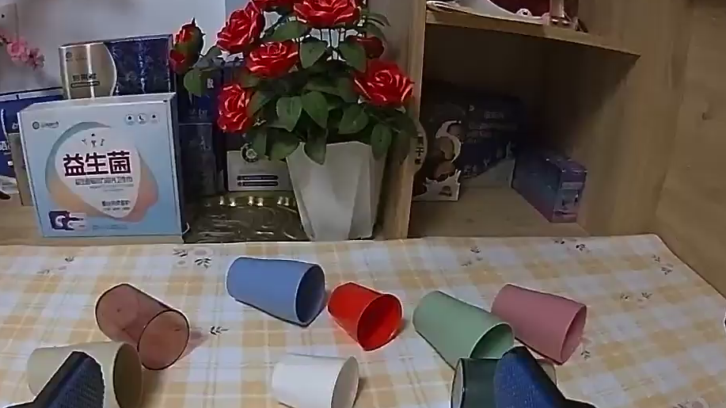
Someone wants to drag the white cup at [319, 385] to the translucent brown cup at [134, 317]. Do they drag it right or left in the picture?
Left

In the camera view, which way is the translucent brown cup at [134, 317] from the red cup at [367, 314]: left or right?
Left

Does the width of the red cup at [367, 314] exceed 0.1 m? (Y/N)
N

Picture-wise, does getting the white cup at [319, 385] to the red cup at [367, 314] require moving it down or up?
Up

Down or up: in the picture, where is the translucent brown cup at [134, 317] compared with the white cup at [319, 385]?
Up

